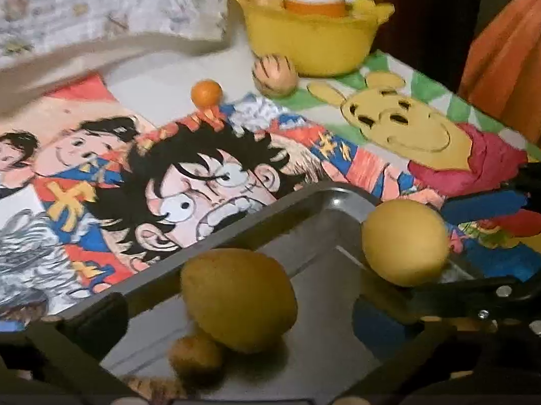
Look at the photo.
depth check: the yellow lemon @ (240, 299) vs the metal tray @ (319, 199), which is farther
metal tray
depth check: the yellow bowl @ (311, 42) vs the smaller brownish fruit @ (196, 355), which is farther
yellow bowl
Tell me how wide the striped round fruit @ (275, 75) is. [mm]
51
